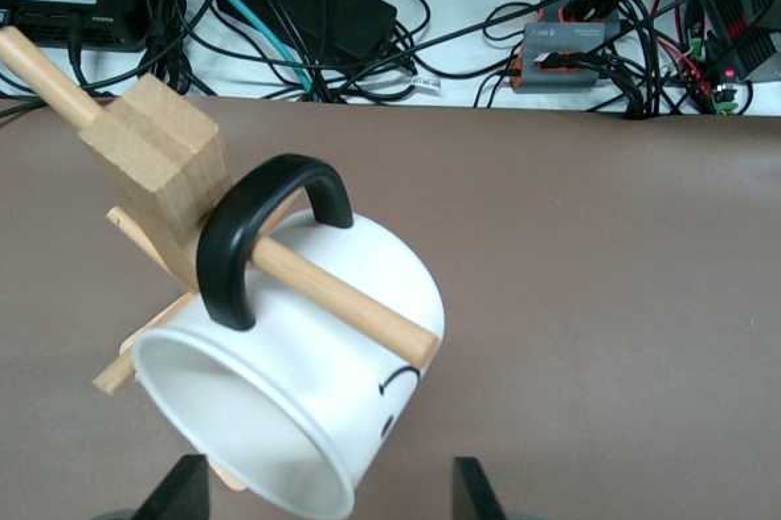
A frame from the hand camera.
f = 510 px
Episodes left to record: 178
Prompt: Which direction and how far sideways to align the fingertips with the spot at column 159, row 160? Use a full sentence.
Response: With respect to the gripper tips, the lateral displacement of the spot at column 159, row 160 is 3.9 cm left.

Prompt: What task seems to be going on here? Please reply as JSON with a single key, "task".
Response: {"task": "hanging a mug on a wooden rack or taking it off"}

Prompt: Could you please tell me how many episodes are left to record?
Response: There are 178 episodes left to record.

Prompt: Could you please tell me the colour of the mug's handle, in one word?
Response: Black

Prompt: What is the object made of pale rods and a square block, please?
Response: It looks like a wooden mug rack or stand, with rods sticking out of a square block.

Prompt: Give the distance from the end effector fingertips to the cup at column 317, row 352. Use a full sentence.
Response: The Euclidean distance from the gripper fingertips to the cup at column 317, row 352 is 4.5 cm.

